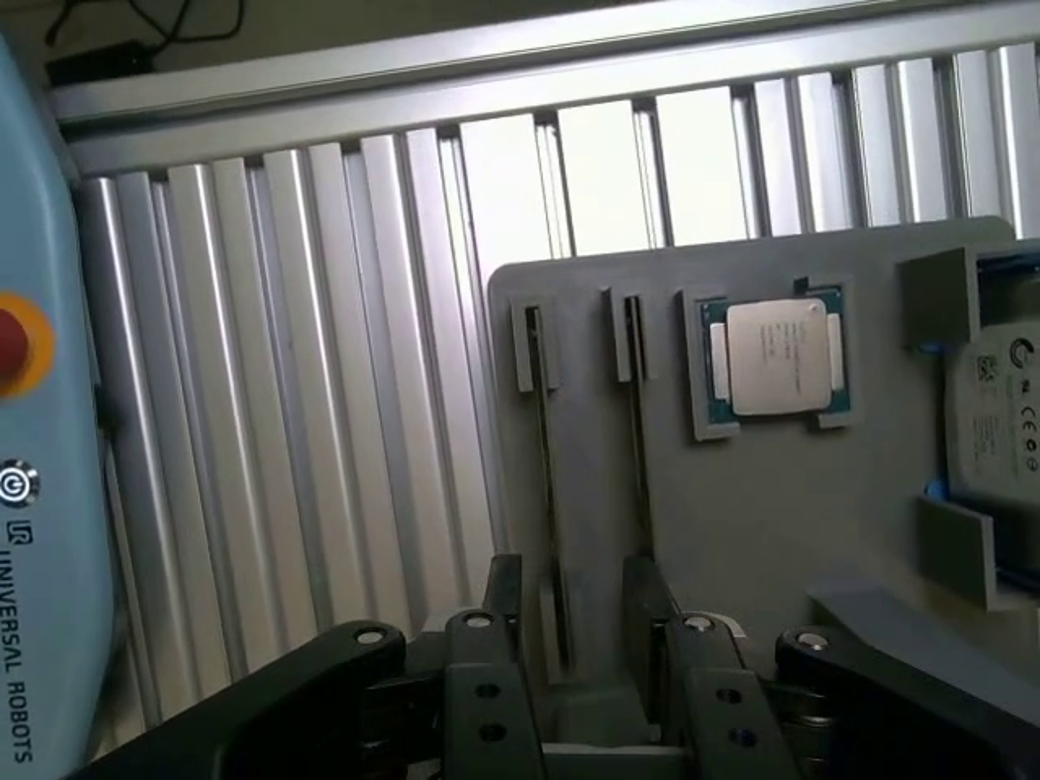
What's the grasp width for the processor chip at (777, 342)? 1.5 in.
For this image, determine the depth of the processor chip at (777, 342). 9.4 in.
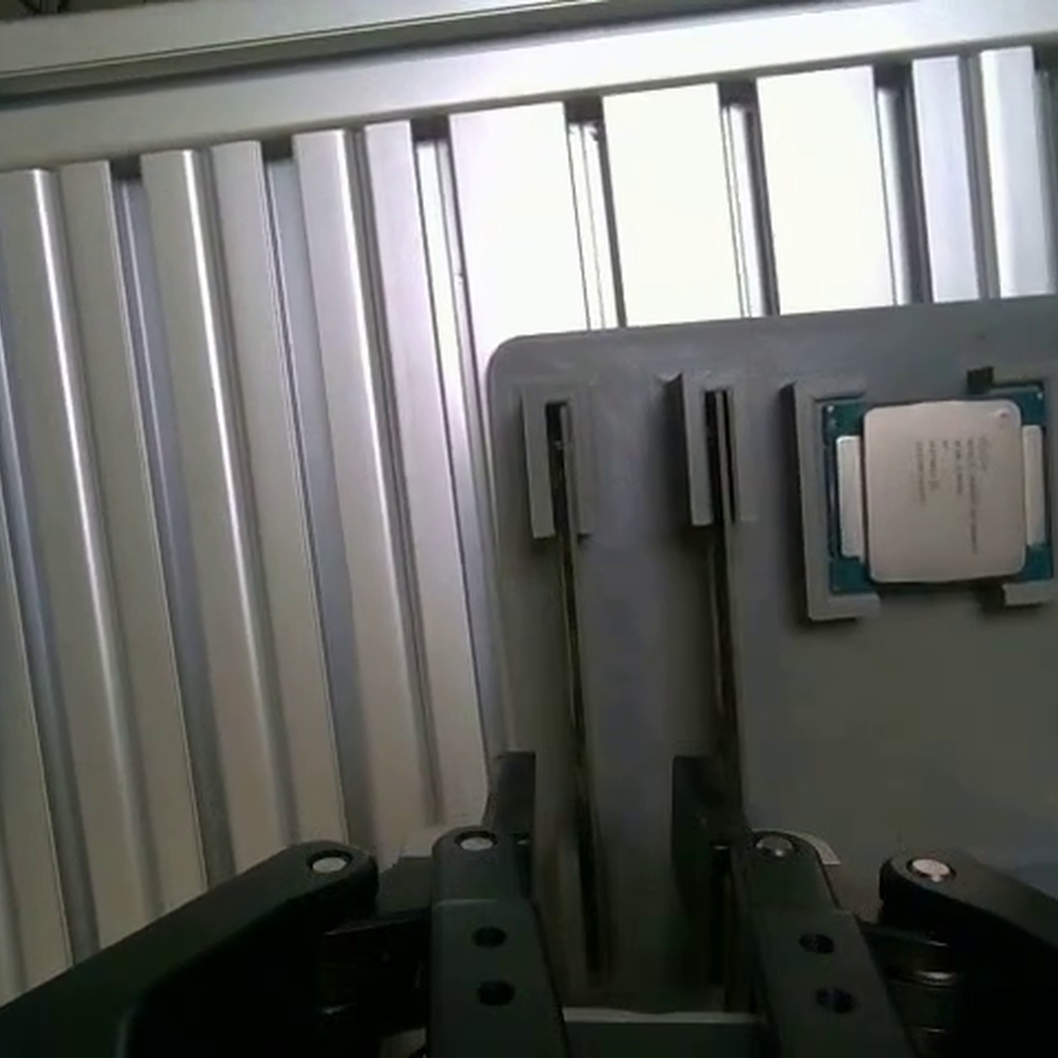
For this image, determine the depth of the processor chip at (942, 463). 8.0 in.
